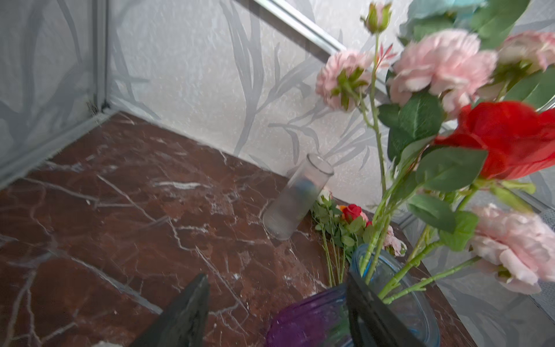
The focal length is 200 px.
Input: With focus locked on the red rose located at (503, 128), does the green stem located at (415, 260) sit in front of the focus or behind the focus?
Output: Behind the focus.
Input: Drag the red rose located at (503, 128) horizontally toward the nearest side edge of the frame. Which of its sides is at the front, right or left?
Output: Right.
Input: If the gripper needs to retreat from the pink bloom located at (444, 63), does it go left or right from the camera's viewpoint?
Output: Left.
